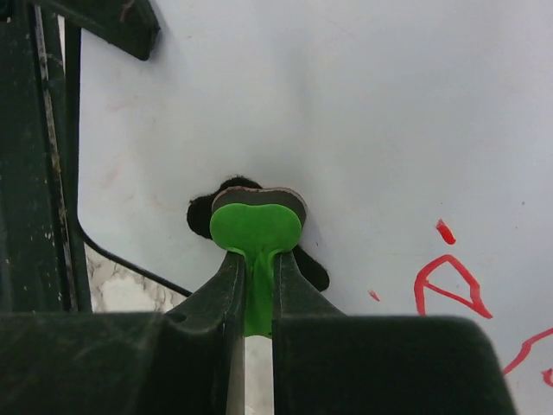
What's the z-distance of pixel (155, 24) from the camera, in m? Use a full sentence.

The distance from the camera to pixel (155, 24) is 0.108 meters.

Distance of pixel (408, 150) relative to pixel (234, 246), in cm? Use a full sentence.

The 3D distance between pixel (234, 246) and pixel (408, 150) comes to 7.4 centimeters.

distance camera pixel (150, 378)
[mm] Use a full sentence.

Relative to the camera, pixel (150, 378) sits at a depth of 33 millimeters.

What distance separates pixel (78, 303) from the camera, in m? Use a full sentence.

Pixel (78, 303) has a depth from the camera of 0.281 meters.

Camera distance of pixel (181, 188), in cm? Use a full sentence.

From the lens, pixel (181, 188) is about 14.9 centimeters away.

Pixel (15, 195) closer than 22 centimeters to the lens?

no

